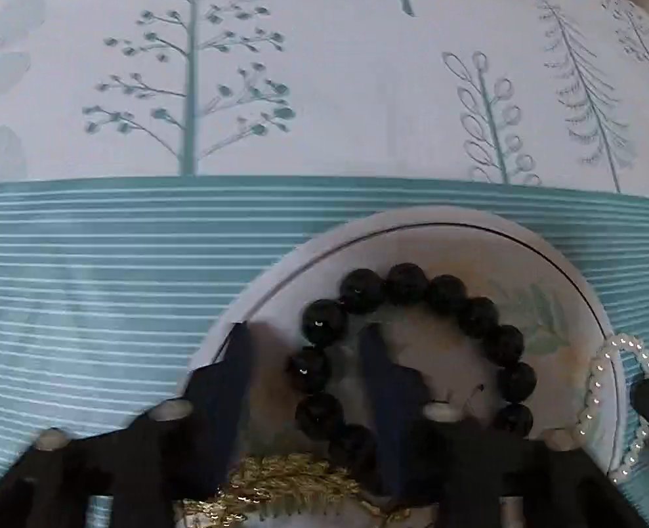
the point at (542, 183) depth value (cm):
16.1
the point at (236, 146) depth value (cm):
14.0
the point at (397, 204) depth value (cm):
14.7
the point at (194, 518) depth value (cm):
11.2
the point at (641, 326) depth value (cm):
16.0
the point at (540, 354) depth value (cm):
14.7
